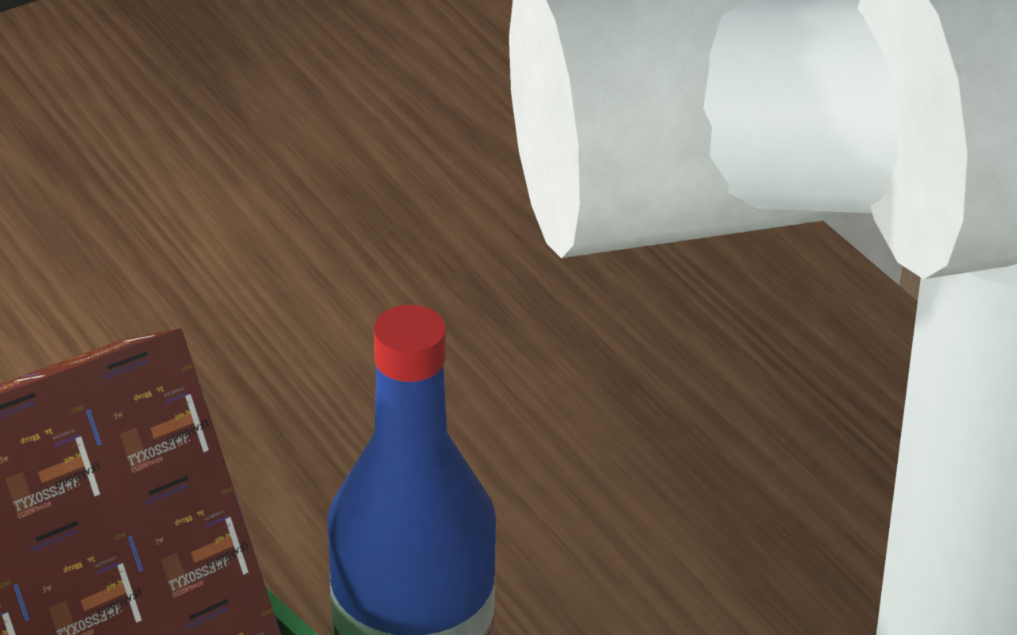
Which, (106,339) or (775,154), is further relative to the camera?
(106,339)

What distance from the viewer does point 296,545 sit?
136.0cm

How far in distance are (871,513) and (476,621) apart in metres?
0.338

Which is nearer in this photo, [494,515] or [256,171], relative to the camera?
[494,515]

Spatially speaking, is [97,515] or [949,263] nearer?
[949,263]

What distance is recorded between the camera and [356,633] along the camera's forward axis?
3.694 ft

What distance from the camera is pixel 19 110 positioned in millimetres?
1656

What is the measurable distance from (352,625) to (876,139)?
0.378m

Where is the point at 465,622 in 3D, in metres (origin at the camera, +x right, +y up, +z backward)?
(-0.019, -0.138, -1.122)

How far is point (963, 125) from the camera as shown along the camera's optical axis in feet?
2.666

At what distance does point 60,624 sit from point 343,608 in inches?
6.20

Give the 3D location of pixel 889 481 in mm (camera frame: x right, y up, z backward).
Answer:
(216, -93, -1406)

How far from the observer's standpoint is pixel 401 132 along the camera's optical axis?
1645 millimetres

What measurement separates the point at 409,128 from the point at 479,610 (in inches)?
23.04

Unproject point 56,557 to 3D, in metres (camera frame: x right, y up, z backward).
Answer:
(-0.184, -0.098, -1.012)

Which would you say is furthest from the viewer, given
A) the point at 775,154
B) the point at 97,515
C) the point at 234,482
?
the point at 234,482

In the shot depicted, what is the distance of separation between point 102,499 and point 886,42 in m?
0.380

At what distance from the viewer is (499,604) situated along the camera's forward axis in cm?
133.0

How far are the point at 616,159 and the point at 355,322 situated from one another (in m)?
0.601

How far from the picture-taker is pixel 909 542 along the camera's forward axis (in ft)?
3.206

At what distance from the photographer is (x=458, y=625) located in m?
1.120

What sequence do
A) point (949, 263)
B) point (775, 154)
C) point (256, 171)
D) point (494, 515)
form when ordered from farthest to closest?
point (256, 171)
point (494, 515)
point (775, 154)
point (949, 263)

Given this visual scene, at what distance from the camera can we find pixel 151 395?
104.7 cm
